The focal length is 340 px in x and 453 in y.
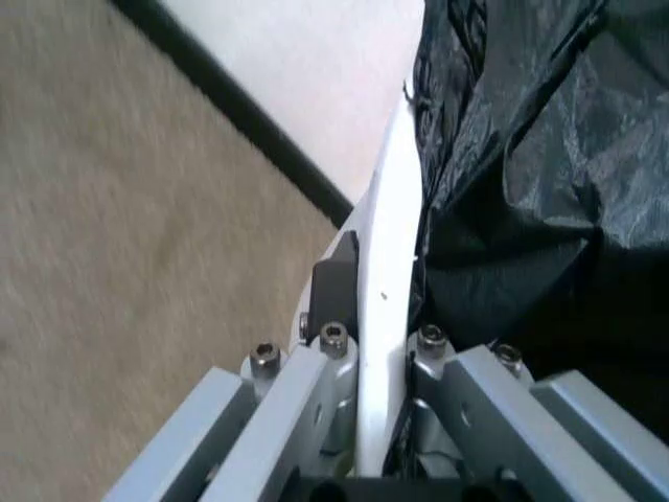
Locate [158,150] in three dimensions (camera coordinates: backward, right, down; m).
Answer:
(-0.413, -0.212, -0.097)

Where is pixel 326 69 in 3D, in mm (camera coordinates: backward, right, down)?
(-410, -6, -169)

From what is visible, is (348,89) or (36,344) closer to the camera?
(36,344)

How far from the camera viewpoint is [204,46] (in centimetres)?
42.2

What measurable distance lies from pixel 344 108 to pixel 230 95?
158 millimetres

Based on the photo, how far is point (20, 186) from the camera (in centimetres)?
31.3

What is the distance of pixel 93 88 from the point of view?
0.373m

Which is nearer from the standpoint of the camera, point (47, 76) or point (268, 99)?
point (47, 76)

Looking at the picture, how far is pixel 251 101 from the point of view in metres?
0.467

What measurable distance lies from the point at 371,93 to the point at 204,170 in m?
0.232

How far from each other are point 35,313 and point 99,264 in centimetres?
6.1

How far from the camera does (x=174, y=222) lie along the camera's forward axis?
1.351 ft

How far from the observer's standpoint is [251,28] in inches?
15.54

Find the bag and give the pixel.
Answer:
[523,177]

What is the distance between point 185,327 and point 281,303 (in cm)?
15.3

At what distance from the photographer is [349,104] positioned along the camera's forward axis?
0.437m

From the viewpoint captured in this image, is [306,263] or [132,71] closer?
[132,71]

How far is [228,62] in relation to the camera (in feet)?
1.416
